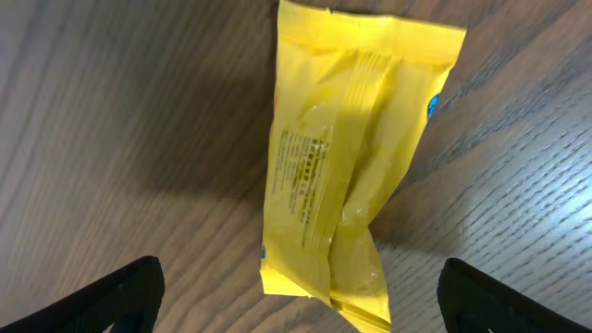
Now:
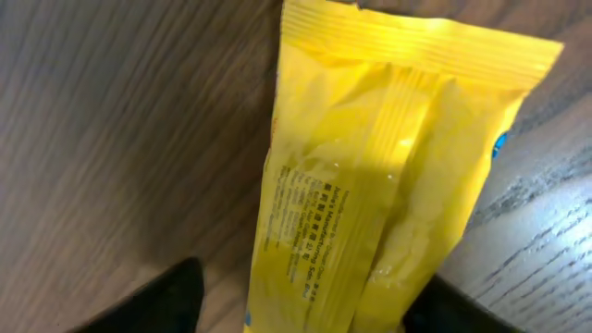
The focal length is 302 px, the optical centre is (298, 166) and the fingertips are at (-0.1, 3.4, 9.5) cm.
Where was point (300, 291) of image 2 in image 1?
[298, 218]
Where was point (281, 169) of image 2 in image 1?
[282, 133]
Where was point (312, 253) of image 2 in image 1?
[306, 189]
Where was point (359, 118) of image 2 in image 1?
[336, 91]
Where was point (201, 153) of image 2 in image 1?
[221, 129]
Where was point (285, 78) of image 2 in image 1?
[282, 65]
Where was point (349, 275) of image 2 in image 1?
[331, 200]
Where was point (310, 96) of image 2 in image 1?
[300, 77]
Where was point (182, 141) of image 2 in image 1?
[206, 120]
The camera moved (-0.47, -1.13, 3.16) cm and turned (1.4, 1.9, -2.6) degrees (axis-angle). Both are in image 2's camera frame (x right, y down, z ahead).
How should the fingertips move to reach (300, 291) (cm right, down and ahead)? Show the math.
Same point in image 1: (298, 218)
Lens distortion: small
Without the rotation = (298, 218) rotated by (-1.4, -1.9, 2.6) degrees = (285, 225)
Shift in y = 225 - 291 = -66 px
Pixels from centre = 225 - 166 = 59 px
Depth = (focal length * move down - pixels from centre * move ahead) / shift = (302 * (-1.13) - 59 * 3.16) / (-66) = (-341.26 - 186.44) / (-66) = -527.7 / (-66) = 8.0 cm
Right of the camera = (x - centre x) * depth / focal length = (300 - 298) * 8.0 / 302 = 0.1 cm
Down from the camera = (y - centre y) * depth / focal length = (291 - 166) * 8.0 / 302 = 3.3 cm
From the fingertips = (right, down, depth) - fingertips = (0.1, 3.3, 8.0) - (-0.1, 3.4, 9.5) = (0.2, -0.1, -1.5) cm
Would the fingertips close on that exact spot? yes
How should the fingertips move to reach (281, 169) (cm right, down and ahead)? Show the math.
Same point in image 1: (282, 133)
Lens distortion: small
Without the rotation = (282, 133) rotated by (-1.4, -1.9, 2.6) degrees = (273, 139)
Shift in y = 139 - 169 = -30 px
Pixels from centre = 139 - 166 = -27 px
Depth = (focal length * move down - pixels from centre * move ahead) / shift = (302 * (-1.13) - (-27) * 3.16) / (-30) = (-341.26 - (-85.32)) / (-30) = -255.94 / (-30) = 8.5 cm
Right of the camera = (x - centre x) * depth / focal length = (281 - 298) * 8.5 / 302 = -0.5 cm
Down from the camera = (y - centre y) * depth / focal length = (169 - 166) * 8.5 / 302 = 0.1 cm
From the fingertips = (right, down, depth) - fingertips = (-0.5, 0.1, 8.5) - (-0.1, 3.4, 9.5) = (-0.4, -3.3, -1.0) cm
Would the fingertips close on that exact spot? no
